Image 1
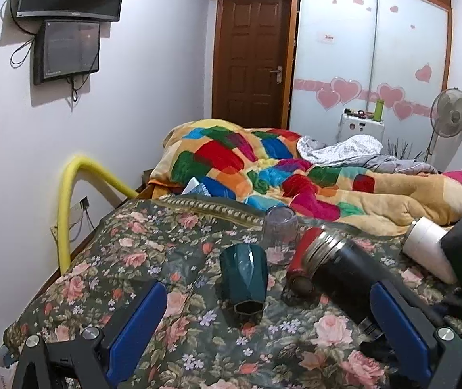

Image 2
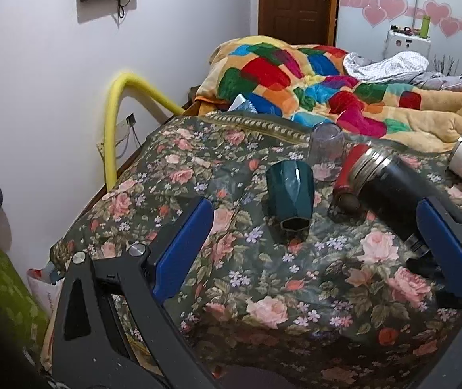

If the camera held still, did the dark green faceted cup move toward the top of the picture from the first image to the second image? yes
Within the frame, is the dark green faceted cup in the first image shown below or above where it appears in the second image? below
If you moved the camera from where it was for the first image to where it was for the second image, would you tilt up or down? down
